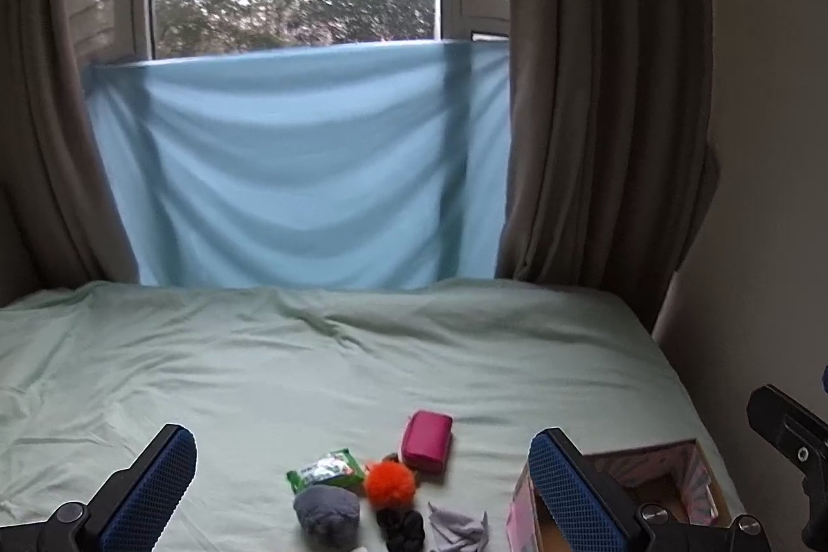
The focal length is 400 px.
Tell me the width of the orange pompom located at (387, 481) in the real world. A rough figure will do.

About 7 cm.

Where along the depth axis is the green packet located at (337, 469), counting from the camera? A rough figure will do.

About 56 cm.

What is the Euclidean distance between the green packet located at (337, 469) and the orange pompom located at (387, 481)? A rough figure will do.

About 8 cm.

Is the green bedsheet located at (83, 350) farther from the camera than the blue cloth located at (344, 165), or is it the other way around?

The blue cloth.

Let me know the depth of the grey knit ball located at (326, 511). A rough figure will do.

About 47 cm.

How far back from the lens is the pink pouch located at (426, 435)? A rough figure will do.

About 60 cm.

